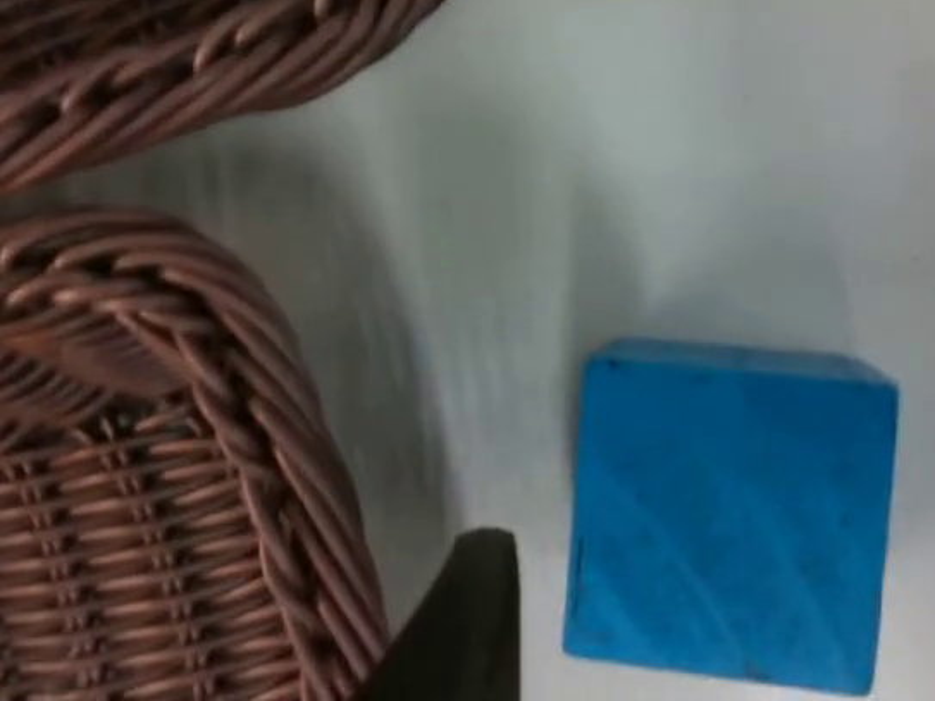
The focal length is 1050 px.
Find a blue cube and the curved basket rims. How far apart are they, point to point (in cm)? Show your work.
Blue cube: at (734, 512), depth ~ 16.6 cm
Curved basket rims: at (259, 445), depth ~ 16.1 cm
Offset in the image plane ~ 7.4 cm
Depth offset = 16.6 - 16.1 = 0.5 cm
Total distance = sqrt(offset in the image plane**2 + depth offset**2) = sqrt(7.4**2 + 0.5**2) = 7.4 cm
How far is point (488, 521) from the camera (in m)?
0.225
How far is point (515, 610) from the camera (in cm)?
10.4
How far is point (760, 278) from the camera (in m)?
0.212
